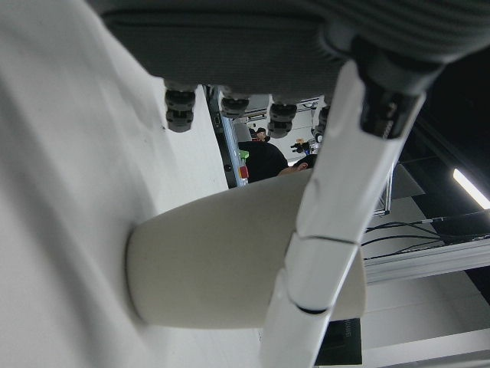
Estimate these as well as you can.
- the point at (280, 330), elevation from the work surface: 7cm.
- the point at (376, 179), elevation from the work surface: 10cm.
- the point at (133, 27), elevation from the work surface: 5cm.
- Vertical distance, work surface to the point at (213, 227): 5cm.
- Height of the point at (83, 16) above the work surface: 0cm.
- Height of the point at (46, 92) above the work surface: 0cm.
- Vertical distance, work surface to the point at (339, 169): 9cm.
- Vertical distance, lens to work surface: 7cm.
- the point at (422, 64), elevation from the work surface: 11cm.
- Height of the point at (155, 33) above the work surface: 6cm.
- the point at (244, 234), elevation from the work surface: 6cm.
